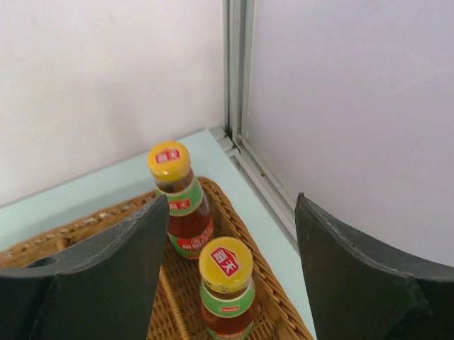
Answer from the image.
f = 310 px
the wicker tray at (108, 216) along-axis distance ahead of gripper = 4.0 inches
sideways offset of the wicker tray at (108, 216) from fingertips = left by 5.7 inches
